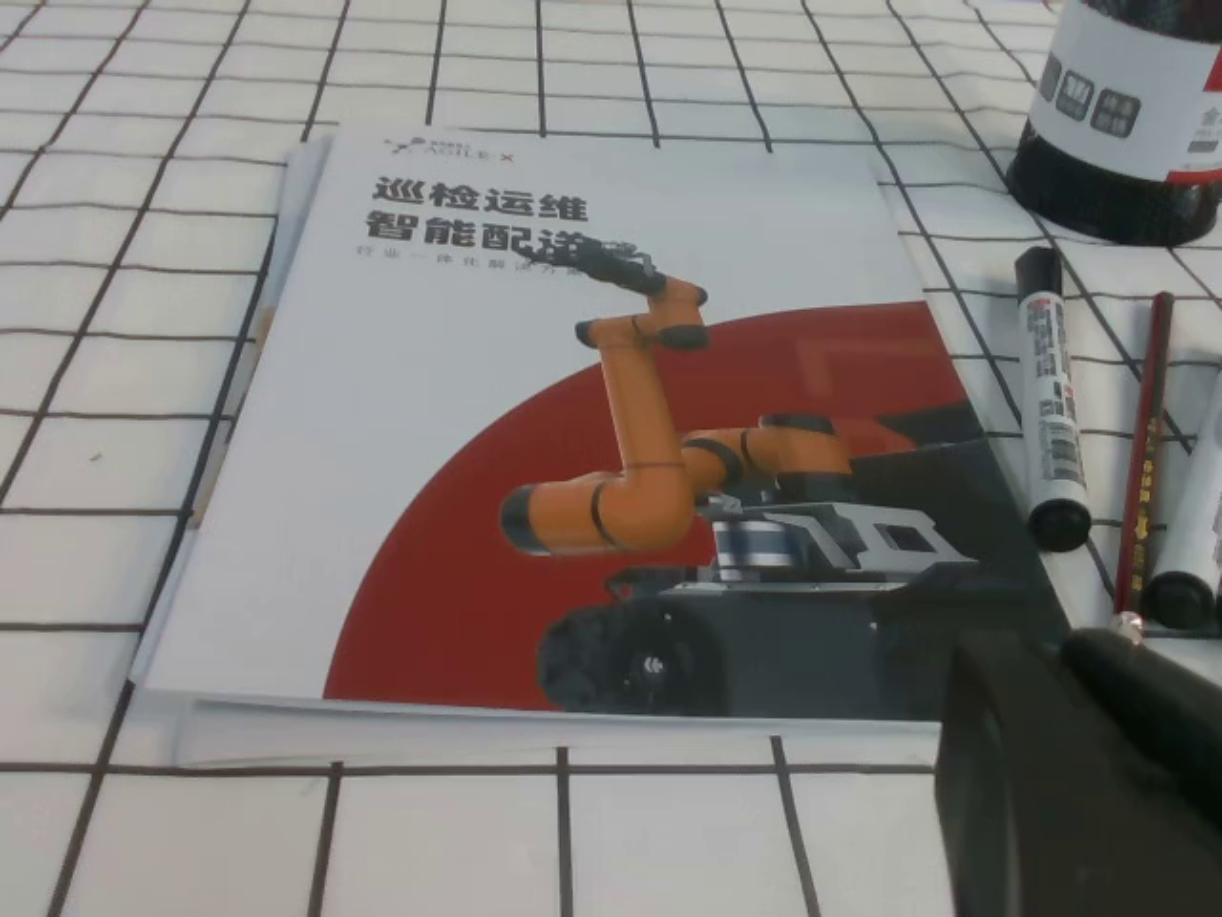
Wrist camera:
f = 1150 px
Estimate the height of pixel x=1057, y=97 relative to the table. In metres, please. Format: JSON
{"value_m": 0.040}

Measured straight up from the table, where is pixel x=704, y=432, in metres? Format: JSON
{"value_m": 0.000}

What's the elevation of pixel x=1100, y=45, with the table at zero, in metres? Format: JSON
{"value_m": 0.065}

